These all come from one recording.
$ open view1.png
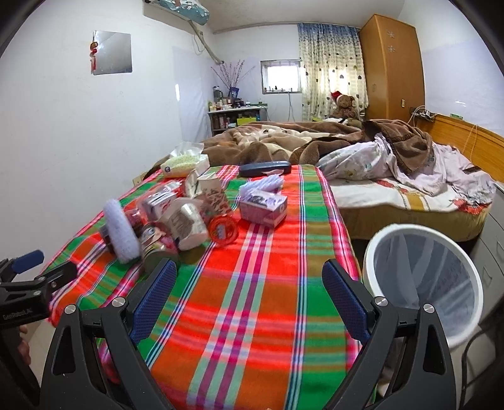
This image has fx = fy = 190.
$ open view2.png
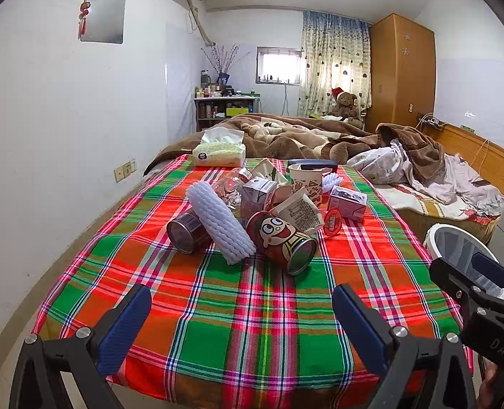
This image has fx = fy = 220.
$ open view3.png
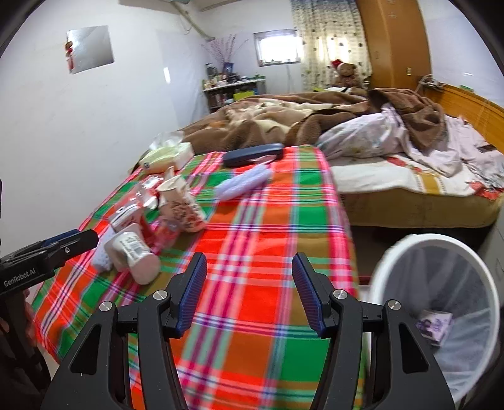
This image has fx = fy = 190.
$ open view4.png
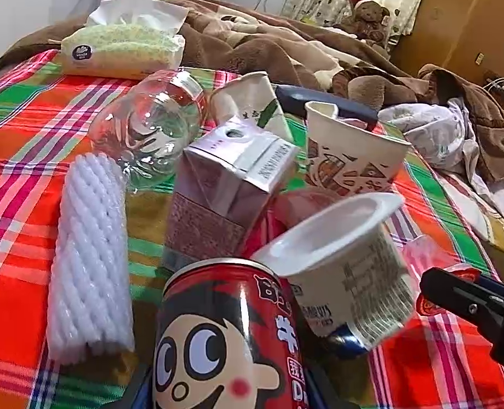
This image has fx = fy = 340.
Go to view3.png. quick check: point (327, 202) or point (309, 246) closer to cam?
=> Point (309, 246)
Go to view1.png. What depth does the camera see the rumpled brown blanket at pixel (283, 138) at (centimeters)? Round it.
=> 94 cm
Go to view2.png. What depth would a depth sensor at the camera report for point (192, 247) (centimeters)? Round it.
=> 27 cm
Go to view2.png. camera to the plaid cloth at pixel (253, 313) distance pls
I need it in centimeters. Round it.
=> 20 cm
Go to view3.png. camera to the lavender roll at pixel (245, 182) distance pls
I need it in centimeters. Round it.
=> 32 cm
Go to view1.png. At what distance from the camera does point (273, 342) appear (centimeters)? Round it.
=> 15 cm
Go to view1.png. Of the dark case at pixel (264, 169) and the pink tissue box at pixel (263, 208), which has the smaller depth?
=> The pink tissue box
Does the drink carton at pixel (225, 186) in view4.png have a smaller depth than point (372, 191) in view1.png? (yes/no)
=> Yes
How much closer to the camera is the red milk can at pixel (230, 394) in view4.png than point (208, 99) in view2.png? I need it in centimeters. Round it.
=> 223 cm
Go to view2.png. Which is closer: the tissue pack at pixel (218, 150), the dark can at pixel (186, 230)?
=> The dark can
